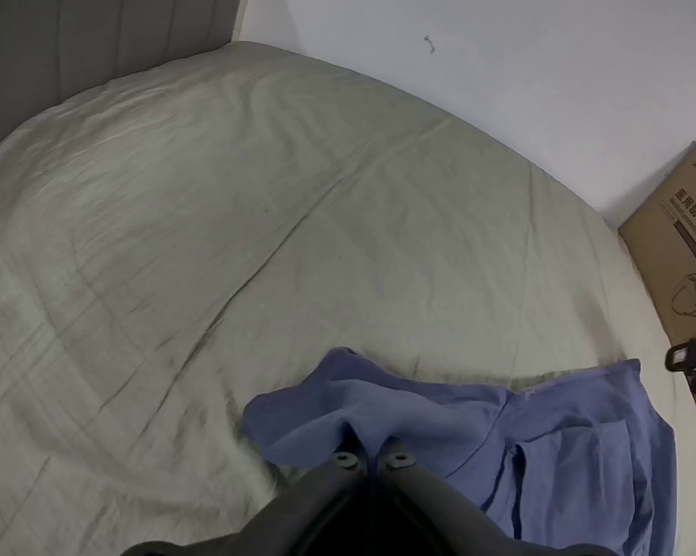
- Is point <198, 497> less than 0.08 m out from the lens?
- Nope.
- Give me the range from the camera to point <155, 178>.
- About 0.303 m from the camera.
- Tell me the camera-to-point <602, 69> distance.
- Somewhere near 0.585 m.
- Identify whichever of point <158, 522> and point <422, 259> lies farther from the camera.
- Point <422, 259> lies farther out.
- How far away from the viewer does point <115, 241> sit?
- Roughly 0.239 m from the viewpoint.
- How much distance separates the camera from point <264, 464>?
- Its depth is about 0.174 m.
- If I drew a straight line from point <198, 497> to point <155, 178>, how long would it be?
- Estimated: 0.316 m.
